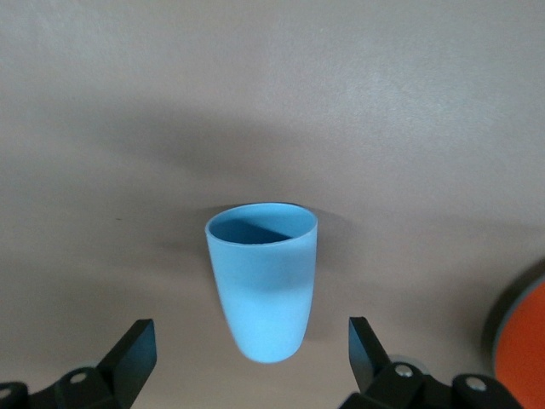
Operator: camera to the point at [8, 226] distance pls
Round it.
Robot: 29 cm.
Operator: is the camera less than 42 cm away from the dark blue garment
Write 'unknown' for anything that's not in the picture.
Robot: unknown
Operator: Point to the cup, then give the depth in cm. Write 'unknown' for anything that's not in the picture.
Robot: [265, 289], 22 cm
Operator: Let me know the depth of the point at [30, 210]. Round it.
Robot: 28 cm.
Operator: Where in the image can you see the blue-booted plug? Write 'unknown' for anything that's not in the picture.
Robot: unknown
